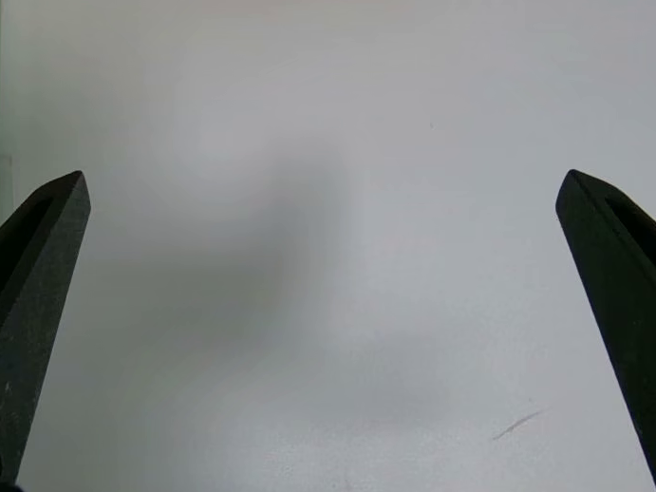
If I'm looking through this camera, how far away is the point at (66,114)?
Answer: About 24 cm.
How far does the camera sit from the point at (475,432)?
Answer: About 25 cm.
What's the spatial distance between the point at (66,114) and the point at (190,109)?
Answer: About 5 cm.
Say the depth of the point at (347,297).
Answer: About 25 cm.
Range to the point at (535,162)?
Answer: About 27 cm.
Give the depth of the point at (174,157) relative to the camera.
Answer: About 25 cm.
